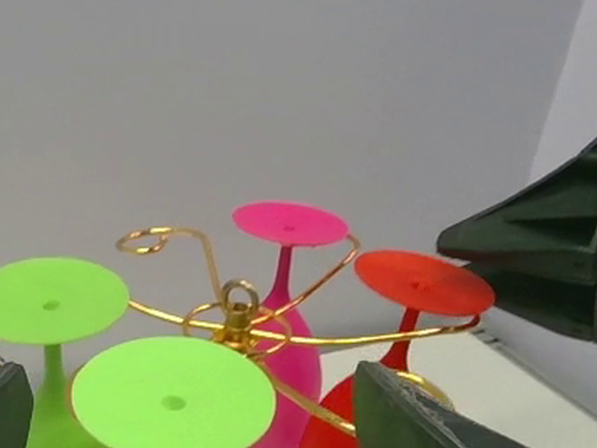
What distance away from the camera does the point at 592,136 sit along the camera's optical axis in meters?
0.952

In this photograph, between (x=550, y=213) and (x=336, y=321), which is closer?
(x=550, y=213)

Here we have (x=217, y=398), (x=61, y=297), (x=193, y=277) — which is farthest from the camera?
(x=193, y=277)

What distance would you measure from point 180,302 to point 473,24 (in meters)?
0.499

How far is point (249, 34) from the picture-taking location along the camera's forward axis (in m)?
0.718

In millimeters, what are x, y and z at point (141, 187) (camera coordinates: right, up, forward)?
(-175, 41, 723)

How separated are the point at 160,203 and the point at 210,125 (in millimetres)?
104

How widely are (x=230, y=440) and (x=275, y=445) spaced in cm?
24.2

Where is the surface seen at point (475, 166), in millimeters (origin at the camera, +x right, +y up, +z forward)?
(244, 77, 974)

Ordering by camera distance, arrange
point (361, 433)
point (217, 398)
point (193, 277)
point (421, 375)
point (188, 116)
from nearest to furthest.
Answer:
1. point (361, 433)
2. point (217, 398)
3. point (188, 116)
4. point (193, 277)
5. point (421, 375)

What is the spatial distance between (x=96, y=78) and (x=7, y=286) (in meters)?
0.394

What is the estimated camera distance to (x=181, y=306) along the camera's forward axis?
817 mm

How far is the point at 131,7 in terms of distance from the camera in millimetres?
642

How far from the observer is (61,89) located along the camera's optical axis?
0.637m

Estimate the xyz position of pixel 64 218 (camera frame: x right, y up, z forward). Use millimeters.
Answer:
(-253, 6, 691)

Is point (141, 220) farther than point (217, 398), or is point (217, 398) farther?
point (141, 220)

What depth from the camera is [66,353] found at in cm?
76.0

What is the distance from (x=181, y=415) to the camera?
226 millimetres

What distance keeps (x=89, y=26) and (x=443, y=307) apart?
0.464 m

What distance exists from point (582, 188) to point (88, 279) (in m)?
0.249

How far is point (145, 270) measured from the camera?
0.769 m

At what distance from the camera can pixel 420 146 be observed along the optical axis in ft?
2.976

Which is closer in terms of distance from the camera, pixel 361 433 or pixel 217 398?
pixel 361 433
